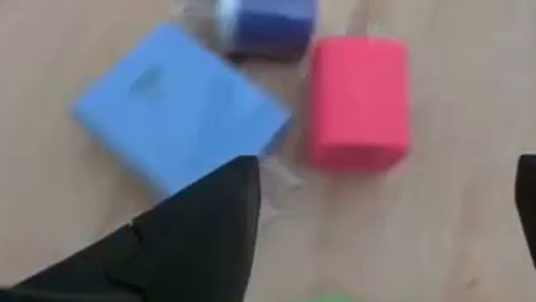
> How wide is the pink charger at (359, 112), so I know how far to open the claw? A rough figure will do.
0.03m.
> Guess the length of the pink charger at (359, 112). A rough figure will do.
0.05m.
> distance camera the light-blue charger at (181, 115)
A rough figure will do.
0.17m.
